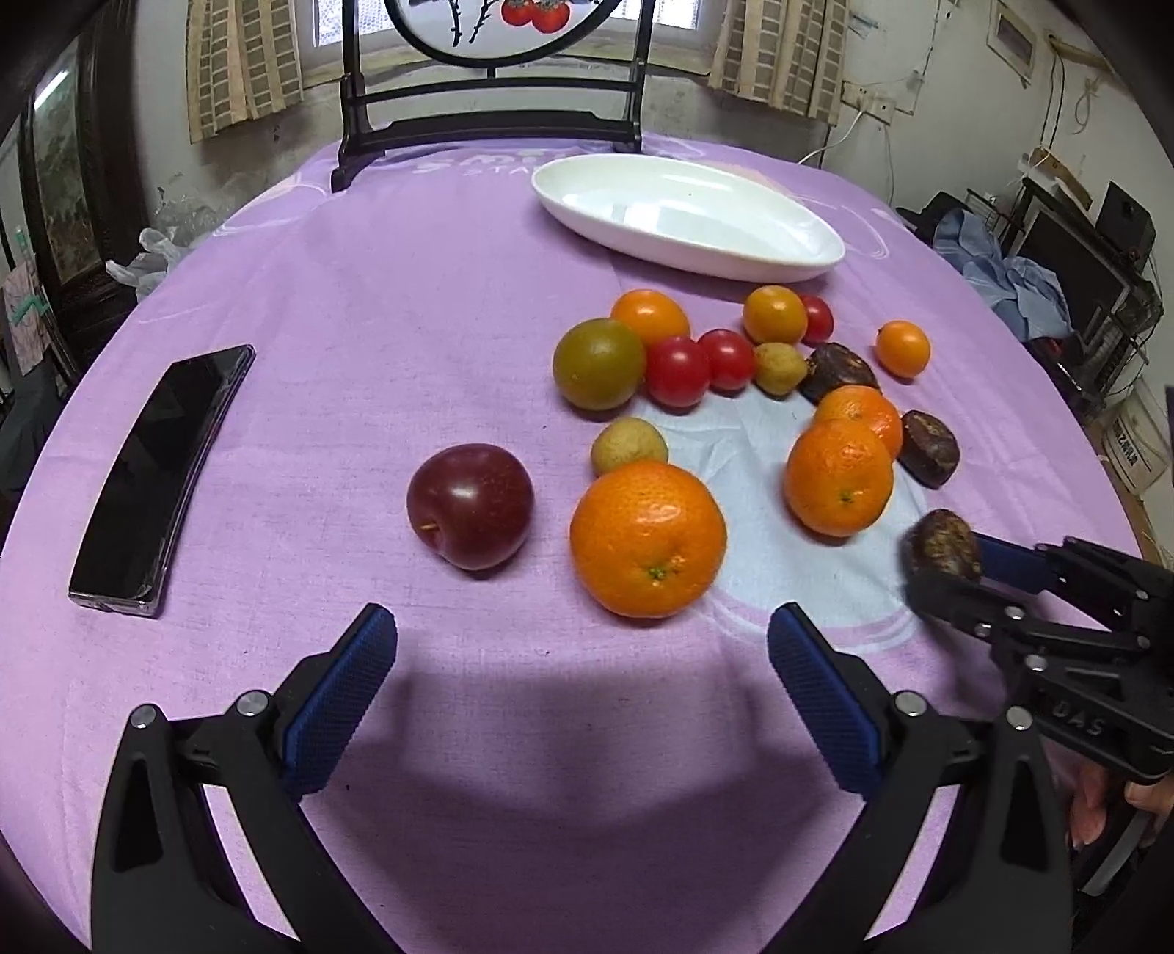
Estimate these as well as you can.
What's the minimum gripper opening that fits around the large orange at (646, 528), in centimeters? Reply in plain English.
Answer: The span of the large orange at (646, 528) from edge to edge is 4.3 cm.
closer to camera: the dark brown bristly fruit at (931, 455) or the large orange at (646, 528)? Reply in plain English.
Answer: Comparing the dark brown bristly fruit at (931, 455) and the large orange at (646, 528), the smaller distance from the camera belongs to the large orange.
